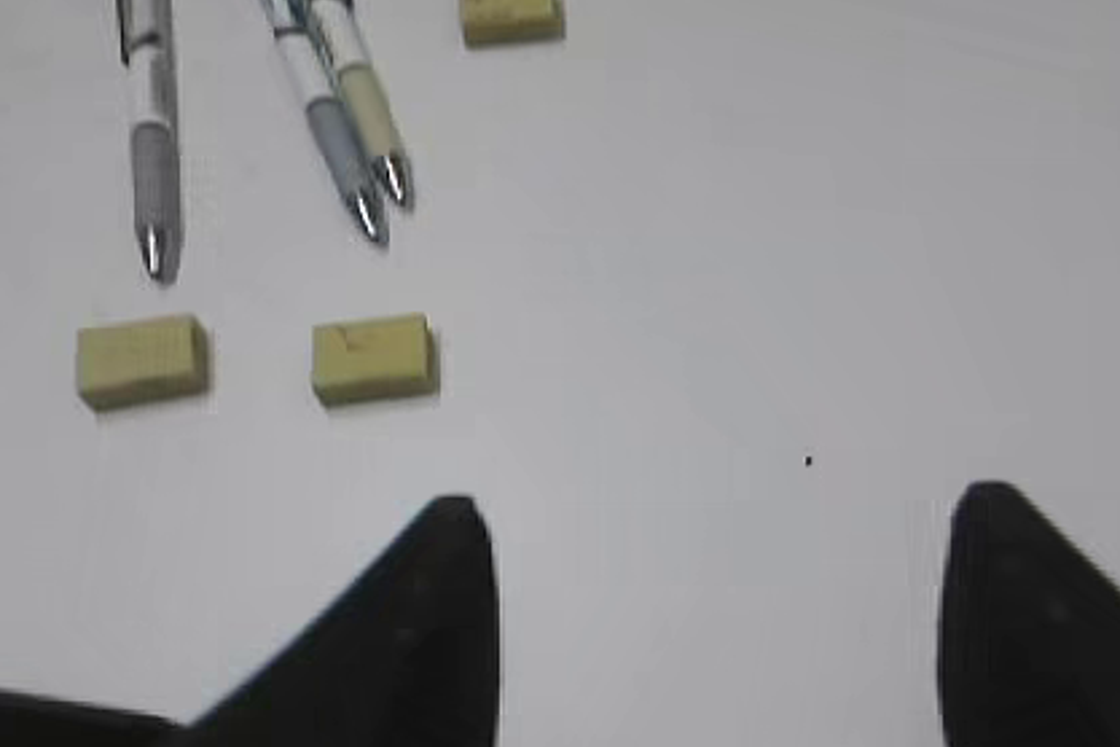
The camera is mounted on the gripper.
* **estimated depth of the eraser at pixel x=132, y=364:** 0.359 metres.
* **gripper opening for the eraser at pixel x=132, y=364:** 0.022 metres.
